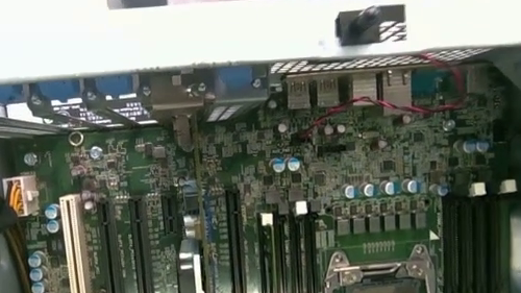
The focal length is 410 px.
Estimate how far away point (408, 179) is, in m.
0.267
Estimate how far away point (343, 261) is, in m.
0.272
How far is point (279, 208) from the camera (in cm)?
25.6
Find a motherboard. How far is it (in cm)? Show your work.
Location: (295, 214)
Opposite edges: (30, 255), (500, 228)
Apparent size = sqrt((500 - 30)^2 + (255 - 228)^2) = 471 px
Actual size ≈ 31.0 cm
Depth = focal length * actual size / apparent size = 410 * 31.0 / 471 = 27.0 cm
